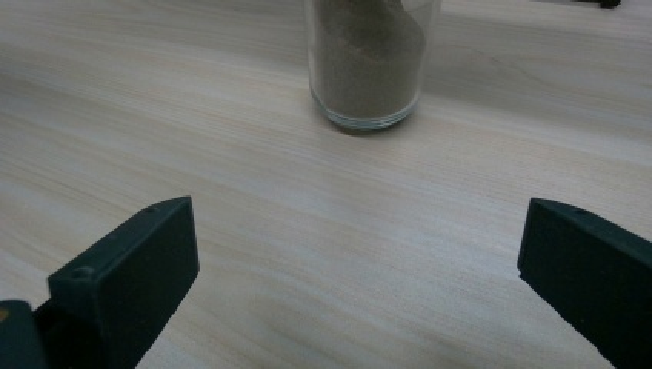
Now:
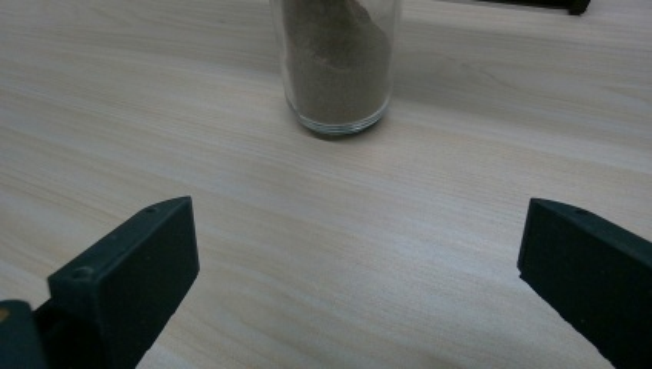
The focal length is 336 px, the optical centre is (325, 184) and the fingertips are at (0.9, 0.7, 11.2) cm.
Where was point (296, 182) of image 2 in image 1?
[322, 179]
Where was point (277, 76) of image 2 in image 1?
[303, 67]
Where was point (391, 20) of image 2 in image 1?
[428, 11]
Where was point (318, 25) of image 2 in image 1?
[351, 12]
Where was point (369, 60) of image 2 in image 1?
[404, 52]
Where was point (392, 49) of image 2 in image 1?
[427, 41]
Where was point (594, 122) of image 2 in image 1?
[632, 121]
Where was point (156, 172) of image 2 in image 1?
[173, 166]
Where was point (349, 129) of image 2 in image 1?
[377, 125]
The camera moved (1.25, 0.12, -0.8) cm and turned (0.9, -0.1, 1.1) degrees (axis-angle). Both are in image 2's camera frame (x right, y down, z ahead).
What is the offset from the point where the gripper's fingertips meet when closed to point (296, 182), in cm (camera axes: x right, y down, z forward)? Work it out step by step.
In image 1: (322, 179)
Lens distortion: small
Without the rotation = (322, 179) rotated by (-0.9, 0.1, -1.1) degrees = (323, 184)
Disparity in x = 323 - 296 = 27 px
Pixels from centre = 323 - 325 = -2 px
Depth = (focal length * move right - pixels from centre * move ahead) / disparity = (336 * 1.25 - (-2) * (-0.8)) / 27 = (420 - 1.6) / 27 = 418.4 / 27 = 15.5 cm
Right of the camera = (x - centre x) * depth / focal length = (296 - 325) * 15.5 / 336 = -1.3 cm
Down from the camera = (y - centre y) * depth / focal length = (182 - 184) * 15.5 / 336 = -0.1 cm
From the fingertips = (right, down, depth) - fingertips = (-1.3, -0.1, 15.5) - (0.9, 0.7, 11.2) = (-2.2, -0.8, 4.3) cm
Between the fingers? no
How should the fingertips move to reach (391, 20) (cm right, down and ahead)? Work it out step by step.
In image 1: (428, 11)
Lens distortion: small
Without the rotation = (428, 11) rotated by (-0.9, 0.1, -1.1) degrees = (425, 16)
Disparity in x = 425 - 391 = 34 px
Pixels from centre = 425 - 325 = 100 px
Depth = (focal length * move right - pixels from centre * move ahead) / disparity = (336 * 1.25 - 100 * (-0.8)) / 34 = (420 - (-80)) / 34 = 500 / 34 = 14.7 cm
Right of the camera = (x - centre x) * depth / focal length = (391 - 325) * 14.7 / 336 = 2.9 cm
Down from the camera = (y - centre y) * depth / focal length = (20 - 184) * 14.7 / 336 = -7.2 cm
From the fingertips = (right, down, depth) - fingertips = (2.9, -7.2, 14.7) - (0.9, 0.7, 11.2) = (2.0, -7.9, 3.5) cm
Between the fingers? no
